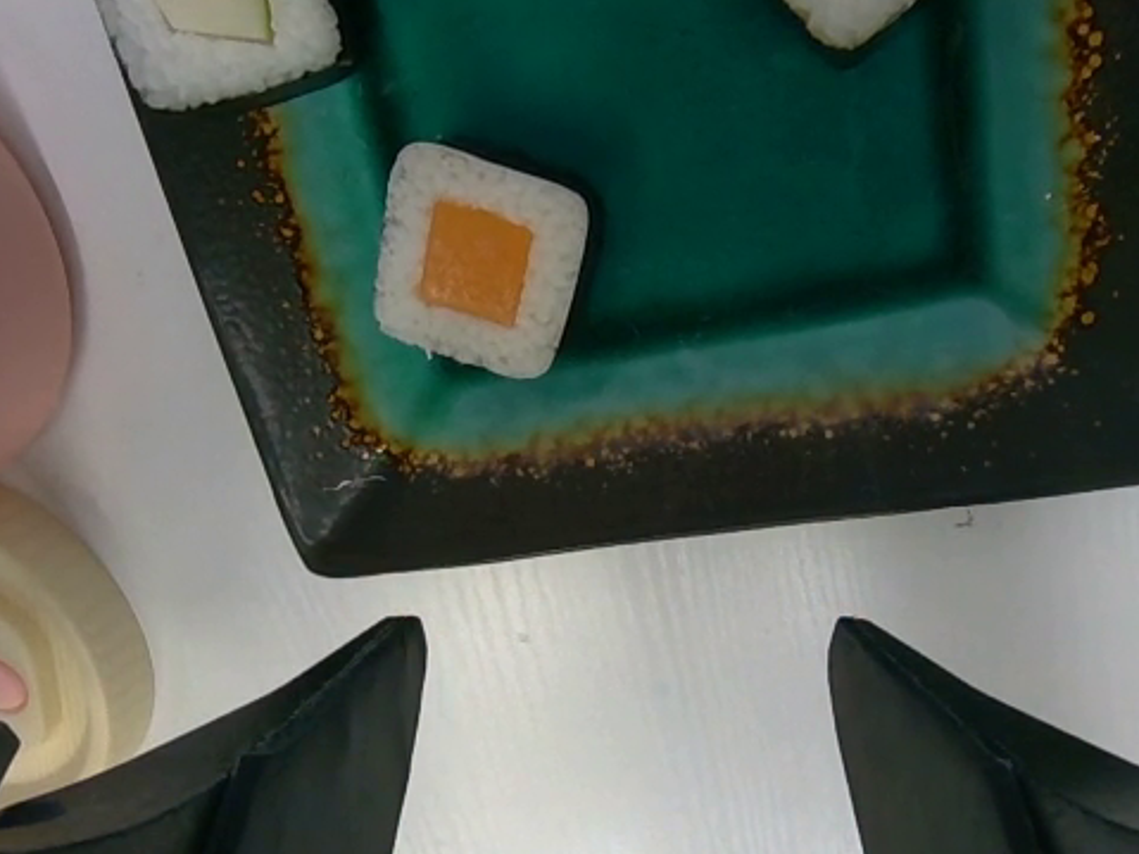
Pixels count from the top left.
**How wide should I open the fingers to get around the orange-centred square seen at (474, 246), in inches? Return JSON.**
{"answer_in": 0.8}

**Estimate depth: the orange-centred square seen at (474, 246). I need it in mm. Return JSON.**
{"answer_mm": 183}

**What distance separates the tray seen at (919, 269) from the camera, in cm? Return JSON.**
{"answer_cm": 19.0}

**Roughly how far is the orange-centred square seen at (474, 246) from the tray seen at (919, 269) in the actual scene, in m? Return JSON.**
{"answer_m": 0.090}

